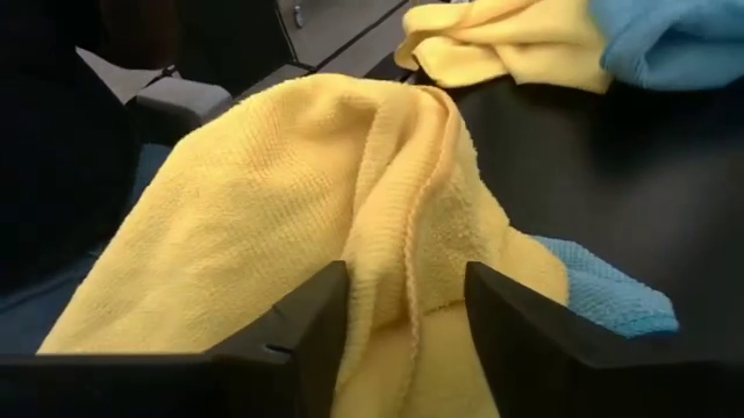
Query: Do I correct left or right to get aligned with the yellow towel @ (327, 175)? Use a full sentence.
Result: With respect to the fingers, the yellow towel @ (327, 175) is located on the left.
Query: Is the gripper going to be short of the yellow towel @ (327, 175) even after moving 4.8cm in the direction it points? Reply YES or NO.
Result: NO.
Query: In the wrist-mounted camera's picture, how far above or below the tool's aim does the yellow towel @ (327, 175) appear? Roughly is fine. Use a full sentence.
Result: In the wrist view, the vertical jog that puts the tool tip in line with the yellow towel @ (327, 175) is 2cm up.
